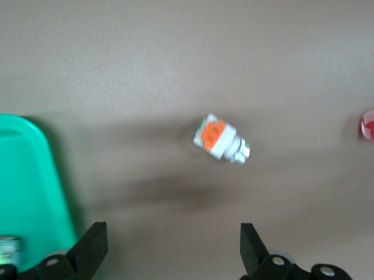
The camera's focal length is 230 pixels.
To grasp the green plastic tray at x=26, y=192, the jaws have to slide left.
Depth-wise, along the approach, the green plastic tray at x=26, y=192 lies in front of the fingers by 95 mm.
